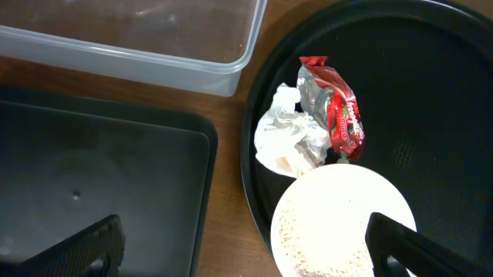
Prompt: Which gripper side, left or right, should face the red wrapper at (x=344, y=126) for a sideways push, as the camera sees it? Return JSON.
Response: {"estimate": "right"}

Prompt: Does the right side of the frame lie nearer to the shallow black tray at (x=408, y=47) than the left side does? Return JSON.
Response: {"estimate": "yes"}

